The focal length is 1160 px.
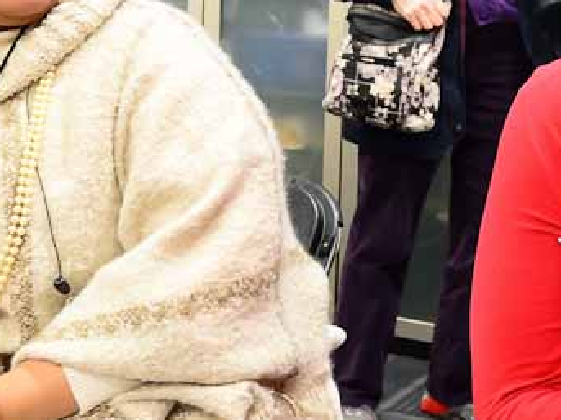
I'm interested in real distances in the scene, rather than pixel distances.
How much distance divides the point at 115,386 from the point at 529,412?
424 mm

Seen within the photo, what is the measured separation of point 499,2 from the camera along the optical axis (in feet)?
8.37

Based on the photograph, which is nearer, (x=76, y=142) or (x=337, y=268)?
(x=76, y=142)

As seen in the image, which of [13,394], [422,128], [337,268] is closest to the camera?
[13,394]

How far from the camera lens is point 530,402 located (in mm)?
1177

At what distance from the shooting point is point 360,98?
2.57 m

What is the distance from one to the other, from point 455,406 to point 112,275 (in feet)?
6.02

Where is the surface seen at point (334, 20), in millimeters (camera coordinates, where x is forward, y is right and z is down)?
(3177, 149, -523)

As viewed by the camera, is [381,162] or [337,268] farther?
[337,268]

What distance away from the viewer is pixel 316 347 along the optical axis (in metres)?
1.31

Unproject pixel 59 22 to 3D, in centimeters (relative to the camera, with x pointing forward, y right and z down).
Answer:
(134, -25, -22)

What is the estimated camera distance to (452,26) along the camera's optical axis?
2.57 meters

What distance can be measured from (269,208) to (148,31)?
10.3 inches

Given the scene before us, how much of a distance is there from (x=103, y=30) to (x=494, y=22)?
142 centimetres

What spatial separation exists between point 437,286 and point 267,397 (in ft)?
7.04

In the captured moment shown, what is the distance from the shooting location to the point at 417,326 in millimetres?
3381

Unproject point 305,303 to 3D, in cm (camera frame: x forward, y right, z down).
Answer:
(133, 3, 11)

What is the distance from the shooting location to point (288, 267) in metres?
1.35

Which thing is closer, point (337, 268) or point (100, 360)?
point (100, 360)

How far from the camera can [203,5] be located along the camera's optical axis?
134 inches

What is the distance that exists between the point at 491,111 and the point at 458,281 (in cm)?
44

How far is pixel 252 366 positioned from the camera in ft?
4.01

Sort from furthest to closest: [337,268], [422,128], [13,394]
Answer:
[337,268] > [422,128] > [13,394]
